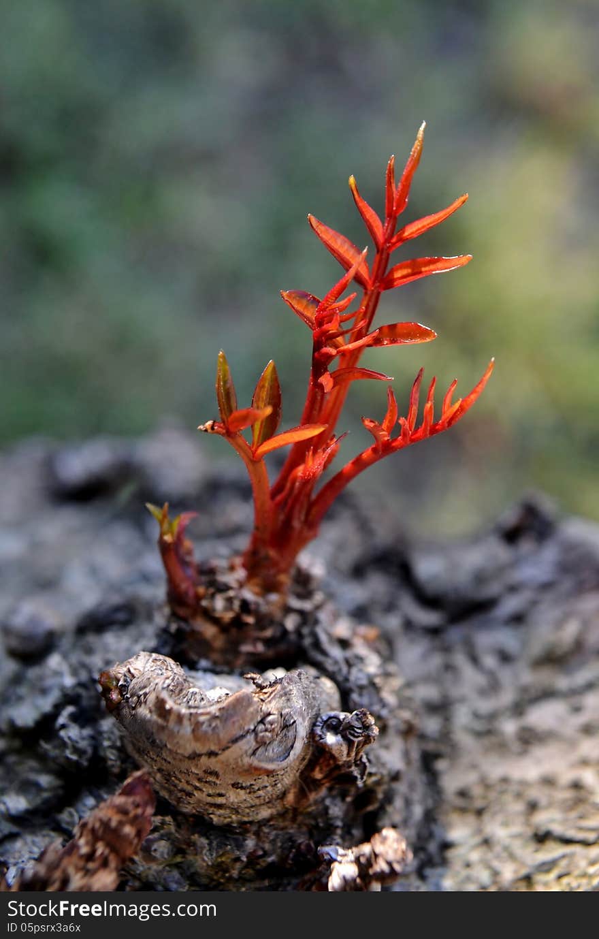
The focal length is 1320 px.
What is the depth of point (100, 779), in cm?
16.9
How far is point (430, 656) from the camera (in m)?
0.206
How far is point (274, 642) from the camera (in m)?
0.178
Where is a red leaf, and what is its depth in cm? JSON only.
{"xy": [410, 172], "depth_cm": 15.6}
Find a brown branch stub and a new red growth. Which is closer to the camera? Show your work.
Brown branch stub: at (237, 737), depth ≈ 14.6 cm
New red growth: at (328, 394), depth ≈ 17.1 cm
Compare the depths: 14.6 < 17.1
Closer to the camera: brown branch stub
